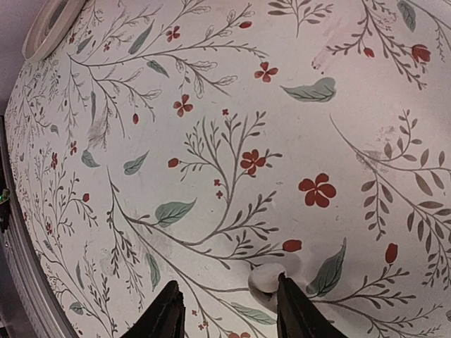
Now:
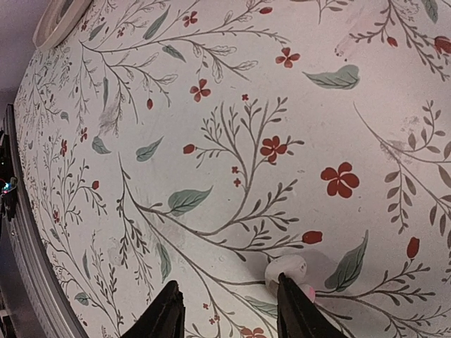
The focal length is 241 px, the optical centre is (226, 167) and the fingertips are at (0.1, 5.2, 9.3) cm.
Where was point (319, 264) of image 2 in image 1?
[299, 271]
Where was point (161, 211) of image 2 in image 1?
[149, 223]
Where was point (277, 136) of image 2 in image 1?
[256, 149]
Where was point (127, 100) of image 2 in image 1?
[114, 114]
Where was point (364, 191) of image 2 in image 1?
[341, 200]
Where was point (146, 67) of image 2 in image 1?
[132, 82]
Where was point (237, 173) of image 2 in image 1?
[219, 186]
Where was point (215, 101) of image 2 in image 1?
[197, 115]
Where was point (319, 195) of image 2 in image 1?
[297, 205]
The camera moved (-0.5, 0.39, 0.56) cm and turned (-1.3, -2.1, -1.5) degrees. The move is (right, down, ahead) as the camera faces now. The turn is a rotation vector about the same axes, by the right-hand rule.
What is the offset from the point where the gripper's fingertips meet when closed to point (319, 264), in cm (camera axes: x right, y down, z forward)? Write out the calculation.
In image 1: (299, 271)
Lens distortion: too large to triangulate
Depth ≈ 10.0 cm
Right of the camera ≈ 4.3 cm
Down from the camera ≈ 4.5 cm
Offset = (right, down, depth) − fingertips = (4.3, 4.5, 10.0) − (0.1, 5.2, 9.3) = (4.2, -0.7, 0.7) cm
Would the fingertips close on that exact spot? maybe
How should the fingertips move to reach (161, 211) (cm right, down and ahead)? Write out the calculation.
In image 1: (149, 223)
Lens distortion: small
Corrected for the turn = (149, 223) rotated by (1.3, 2.1, 1.5) degrees = (158, 215)
Parallax in y = 215 − 211 = 4 px, too small to triangulate
Depth ≈ 14.4 cm
Right of the camera = (x − centre x) × depth / focal length = (161 − 226) × 14.4 / 241 = -3.9 cm
Down from the camera = (y − centre y) × depth / focal length = (211 − 167) × 14.4 / 241 = 2.6 cm
Offset = (right, down, depth) − fingertips = (-3.9, 2.6, 14.4) − (0.1, 5.2, 9.3) = (-4.0, -2.6, 5.1) cm
Would the fingertips close on that exact spot? no
